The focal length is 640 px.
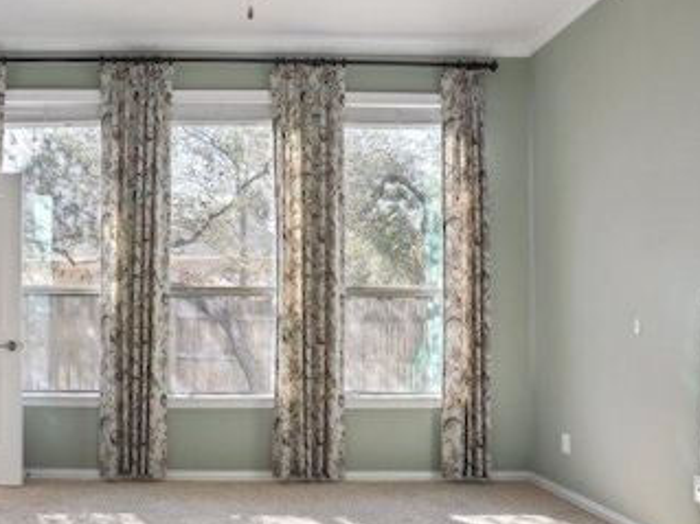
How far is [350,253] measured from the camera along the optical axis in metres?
4.68

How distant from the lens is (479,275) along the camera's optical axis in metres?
4.71

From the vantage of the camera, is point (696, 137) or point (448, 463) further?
point (448, 463)

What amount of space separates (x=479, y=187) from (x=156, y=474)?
117 inches

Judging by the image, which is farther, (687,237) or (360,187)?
(360,187)

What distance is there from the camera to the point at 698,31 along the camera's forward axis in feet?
11.4

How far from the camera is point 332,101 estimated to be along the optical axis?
458 cm

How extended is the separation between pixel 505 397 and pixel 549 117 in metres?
1.92

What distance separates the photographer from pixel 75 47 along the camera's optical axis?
14.0 feet

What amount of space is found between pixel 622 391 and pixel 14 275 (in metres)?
3.71

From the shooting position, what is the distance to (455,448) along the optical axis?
4.57 metres

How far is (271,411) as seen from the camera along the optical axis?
4365 mm

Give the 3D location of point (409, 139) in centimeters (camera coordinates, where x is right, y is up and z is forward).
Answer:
(38, 86, 487)

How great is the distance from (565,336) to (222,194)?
245 centimetres

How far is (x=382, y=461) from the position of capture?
453 centimetres

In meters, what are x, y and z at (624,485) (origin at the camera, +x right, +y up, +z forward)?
(1.46, -1.24, 3.81)

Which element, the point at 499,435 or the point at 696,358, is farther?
the point at 499,435

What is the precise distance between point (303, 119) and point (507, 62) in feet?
5.03

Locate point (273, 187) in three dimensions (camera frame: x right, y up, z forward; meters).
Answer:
(-0.56, 0.51, 4.52)

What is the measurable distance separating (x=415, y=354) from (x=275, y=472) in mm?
1310

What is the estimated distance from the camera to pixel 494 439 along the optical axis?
15.4 feet
